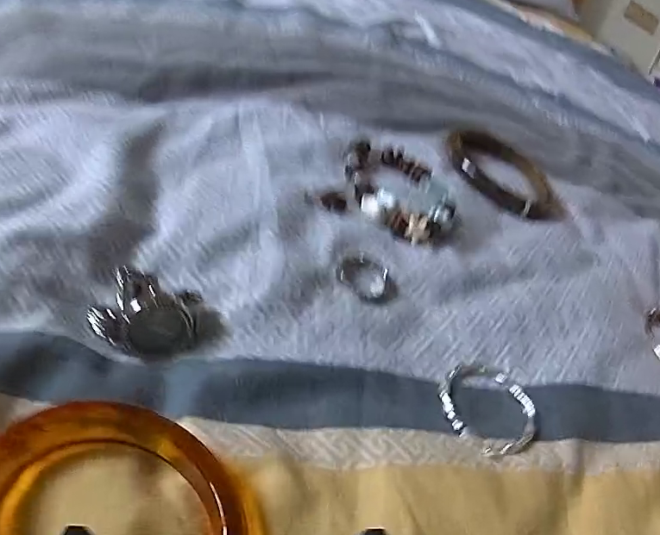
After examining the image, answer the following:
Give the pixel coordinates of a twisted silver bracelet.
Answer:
[488,407]

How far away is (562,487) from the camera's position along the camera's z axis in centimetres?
16.4

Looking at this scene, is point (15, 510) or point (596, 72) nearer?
point (15, 510)

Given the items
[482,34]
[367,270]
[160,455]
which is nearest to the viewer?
[160,455]

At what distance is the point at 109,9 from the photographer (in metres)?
0.394

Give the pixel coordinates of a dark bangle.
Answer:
[507,181]

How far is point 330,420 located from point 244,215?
95mm

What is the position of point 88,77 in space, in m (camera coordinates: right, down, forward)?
(-0.134, -0.121, 0.281)

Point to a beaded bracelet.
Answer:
(395, 193)

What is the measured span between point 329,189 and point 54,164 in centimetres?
12.2

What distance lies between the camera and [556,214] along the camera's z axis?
1.040 feet

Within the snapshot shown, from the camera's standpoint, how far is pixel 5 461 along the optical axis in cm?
11.2

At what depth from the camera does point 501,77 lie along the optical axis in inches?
21.34

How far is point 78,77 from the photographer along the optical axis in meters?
0.278

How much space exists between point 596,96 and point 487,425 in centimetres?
69.5

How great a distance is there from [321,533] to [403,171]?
19.7 centimetres

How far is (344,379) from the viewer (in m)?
0.169

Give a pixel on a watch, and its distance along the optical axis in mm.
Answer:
[147,319], 163 mm

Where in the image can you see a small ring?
[367,276]

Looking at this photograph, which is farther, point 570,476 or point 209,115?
point 209,115

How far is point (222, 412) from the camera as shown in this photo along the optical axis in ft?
0.482

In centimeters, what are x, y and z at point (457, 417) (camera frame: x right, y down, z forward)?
(4.4, 4.8, 17.2)

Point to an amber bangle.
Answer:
(110, 529)
